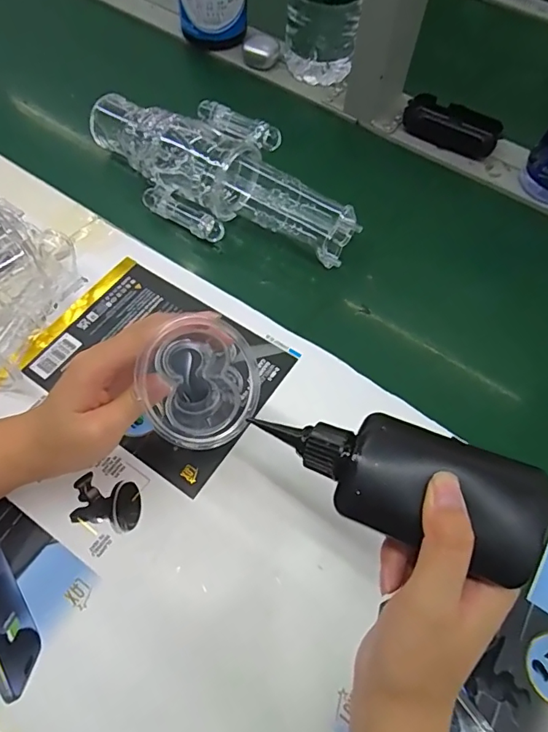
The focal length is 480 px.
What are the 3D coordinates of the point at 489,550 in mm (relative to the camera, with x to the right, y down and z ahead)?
(95, 81, 213)

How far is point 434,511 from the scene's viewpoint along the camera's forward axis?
212 millimetres

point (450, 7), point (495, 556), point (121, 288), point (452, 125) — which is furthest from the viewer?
point (450, 7)

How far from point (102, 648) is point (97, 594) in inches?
1.28

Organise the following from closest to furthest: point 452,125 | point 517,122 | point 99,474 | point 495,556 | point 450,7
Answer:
point 495,556
point 99,474
point 452,125
point 517,122
point 450,7

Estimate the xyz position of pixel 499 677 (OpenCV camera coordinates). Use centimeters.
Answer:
(14.6, 20.2, 31.5)

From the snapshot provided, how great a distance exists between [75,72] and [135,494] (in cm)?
77.2

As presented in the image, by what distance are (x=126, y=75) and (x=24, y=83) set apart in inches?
7.52

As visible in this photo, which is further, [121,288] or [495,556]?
[121,288]

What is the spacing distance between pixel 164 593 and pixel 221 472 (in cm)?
9.0

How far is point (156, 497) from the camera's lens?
14.17 inches

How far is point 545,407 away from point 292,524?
41.8 centimetres

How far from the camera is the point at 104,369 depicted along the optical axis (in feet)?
0.90

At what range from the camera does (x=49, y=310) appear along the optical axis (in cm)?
43.0

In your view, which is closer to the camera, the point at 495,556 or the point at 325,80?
the point at 495,556

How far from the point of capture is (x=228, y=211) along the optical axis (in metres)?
0.49

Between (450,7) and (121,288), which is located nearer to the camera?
(121,288)

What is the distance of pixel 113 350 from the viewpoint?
10.83 inches

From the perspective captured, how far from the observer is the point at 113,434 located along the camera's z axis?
0.29 meters

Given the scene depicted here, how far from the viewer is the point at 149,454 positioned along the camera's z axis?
376 millimetres

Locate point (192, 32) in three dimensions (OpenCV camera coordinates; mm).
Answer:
(-104, -427, 622)

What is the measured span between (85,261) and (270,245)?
178mm

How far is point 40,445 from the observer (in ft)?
0.93
